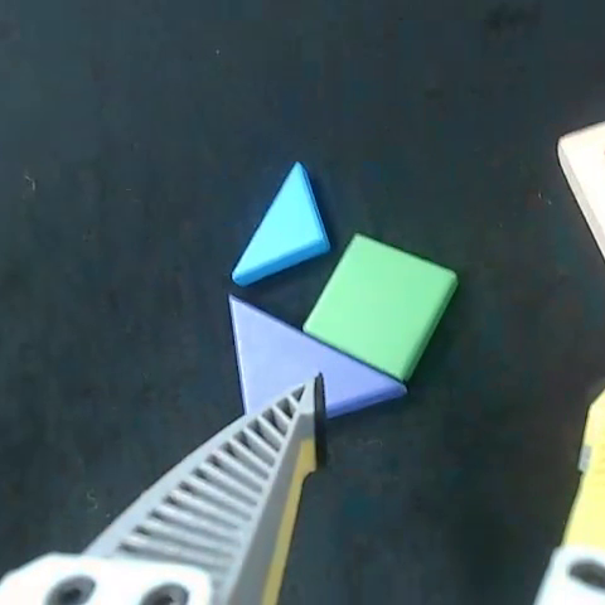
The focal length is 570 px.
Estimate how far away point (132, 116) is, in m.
0.24
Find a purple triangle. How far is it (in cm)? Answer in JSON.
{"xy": [290, 359], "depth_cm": 16.5}
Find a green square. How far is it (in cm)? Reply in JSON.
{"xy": [378, 306], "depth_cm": 16.3}
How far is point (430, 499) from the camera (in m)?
0.15
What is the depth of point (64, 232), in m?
0.22
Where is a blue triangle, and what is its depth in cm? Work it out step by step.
Position in the image: (284, 230)
Opposite edges: (262, 220), (323, 255)
Size in pixels = sqrt((323 - 262)^2 + (255 - 220)^2) = 70 px
Physical size: about 2.3 cm
Distance = focal length * physical size / size in pixels = 570 * 2.3 / 70 = 18.7 cm
